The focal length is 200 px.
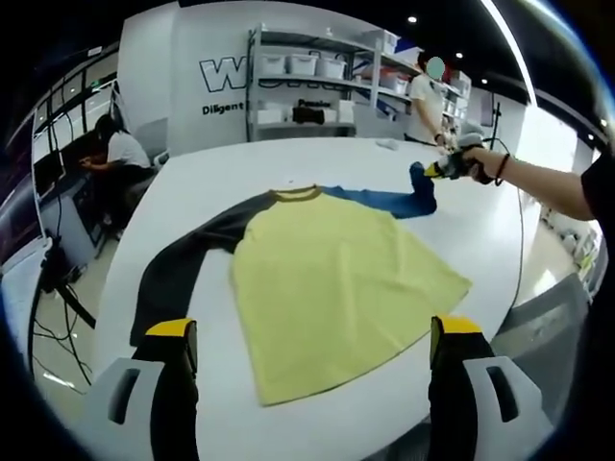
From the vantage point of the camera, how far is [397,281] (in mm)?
291

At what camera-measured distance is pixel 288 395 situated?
160 mm

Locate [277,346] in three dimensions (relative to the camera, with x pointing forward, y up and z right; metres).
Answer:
(0.206, -0.133, -0.040)

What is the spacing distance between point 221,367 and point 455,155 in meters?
0.554

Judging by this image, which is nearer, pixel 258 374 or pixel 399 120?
pixel 258 374

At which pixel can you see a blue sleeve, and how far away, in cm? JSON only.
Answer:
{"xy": [384, 200], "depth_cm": 50.4}

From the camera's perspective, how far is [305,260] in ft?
1.045

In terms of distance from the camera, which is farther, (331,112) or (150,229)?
(331,112)

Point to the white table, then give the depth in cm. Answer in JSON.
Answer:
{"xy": [202, 182], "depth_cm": 55.6}

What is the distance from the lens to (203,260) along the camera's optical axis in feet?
1.010

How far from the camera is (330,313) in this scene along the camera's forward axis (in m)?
0.245

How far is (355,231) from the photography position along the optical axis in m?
0.384

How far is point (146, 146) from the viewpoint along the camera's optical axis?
1377 mm

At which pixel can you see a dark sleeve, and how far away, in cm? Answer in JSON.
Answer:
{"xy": [178, 269], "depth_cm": 27.5}

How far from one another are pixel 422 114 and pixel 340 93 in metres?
1.751

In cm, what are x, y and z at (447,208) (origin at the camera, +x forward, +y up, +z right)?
(51.8, 6.6, 41.0)

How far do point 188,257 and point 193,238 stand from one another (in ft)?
0.124

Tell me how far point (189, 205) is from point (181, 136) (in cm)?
226.1

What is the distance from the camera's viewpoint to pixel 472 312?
0.239m

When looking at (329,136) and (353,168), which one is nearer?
(353,168)
